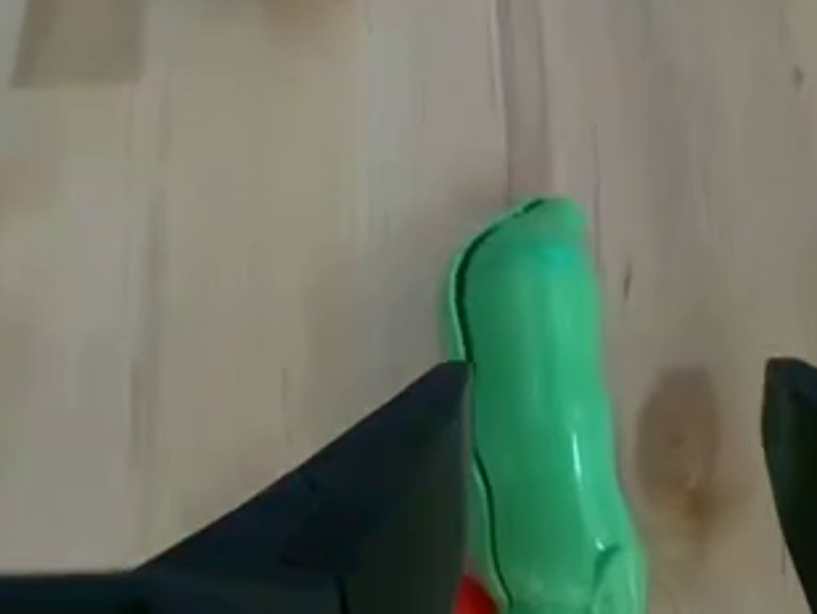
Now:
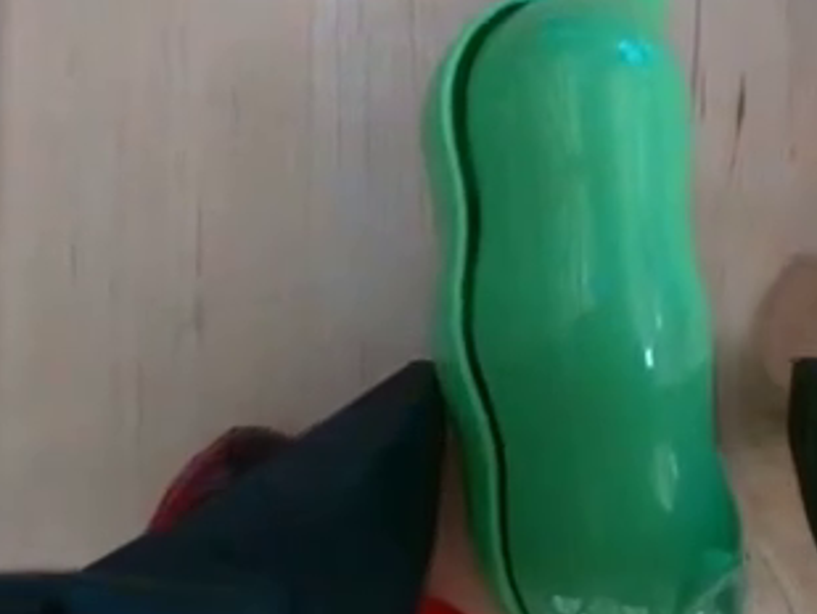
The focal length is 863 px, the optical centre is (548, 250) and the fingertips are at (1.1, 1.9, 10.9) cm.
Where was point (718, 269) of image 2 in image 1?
[616, 386]
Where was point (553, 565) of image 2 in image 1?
[528, 563]
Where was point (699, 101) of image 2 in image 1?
[601, 280]
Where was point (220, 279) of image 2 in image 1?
[302, 411]
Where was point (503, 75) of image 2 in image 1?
[486, 270]
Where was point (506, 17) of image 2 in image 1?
[487, 235]
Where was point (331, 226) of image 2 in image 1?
[372, 375]
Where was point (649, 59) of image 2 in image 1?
[571, 258]
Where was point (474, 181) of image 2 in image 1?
[469, 335]
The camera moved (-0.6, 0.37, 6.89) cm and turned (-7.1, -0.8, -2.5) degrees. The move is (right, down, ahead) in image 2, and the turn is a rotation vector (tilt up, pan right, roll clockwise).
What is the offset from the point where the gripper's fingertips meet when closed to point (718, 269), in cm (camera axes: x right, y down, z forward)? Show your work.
In image 1: (616, 386)
Lens distortion: small
Without the rotation = (616, 386) rotated by (7.1, 0.8, 2.5) degrees = (624, 281)
Shift in x = 624 - 718 = -94 px
Pixels from centre = 624 - 548 = 76 px
Depth = (focal length * move right - pixels from centre * move ahead) / shift = (863 * (-0.6) - 76 * 6.89) / (-94) = (-517.8 - 523.64) / (-94) = -1041.44 / (-94) = 11.1 cm
Right of the camera = (x - centre x) * depth / focal length = (718 - 548) * 11.1 / 863 = 2.2 cm
Down from the camera = (y - centre y) * depth / focal length = (269 - 250) * 11.1 / 863 = 0.2 cm
From the fingertips = (right, down, depth) - fingertips = (2.2, 0.2, 11.1) - (1.1, 1.9, 10.9) = (1.1, -1.7, 0.2) cm
Between the fingers? maybe
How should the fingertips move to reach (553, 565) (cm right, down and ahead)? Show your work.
In image 1: (528, 563)
Lens distortion: small
Without the rotation = (528, 563) rotated by (7.1, 0.8, 2.5) degrees = (530, 446)
Shift in y = 446 - 565 = -119 px
Pixels from centre = 446 - 250 = 196 px
Depth = (focal length * move down - pixels from centre * move ahead) / shift = (863 * 0.37 - 196 * 6.89) / (-119) = (319.31 - 1350.44) / (-119) = -1031.13 / (-119) = 8.7 cm
Right of the camera = (x - centre x) * depth / focal length = (553 - 548) * 8.7 / 863 = 0.1 cm
Down from the camera = (y - centre y) * depth / focal length = (565 - 250) * 8.7 / 863 = 3.2 cm
From the fingertips = (right, down, depth) - fingertips = (0.1, 3.2, 8.7) - (1.1, 1.9, 10.9) = (-1.0, 1.3, -2.2) cm
Between the fingers? maybe
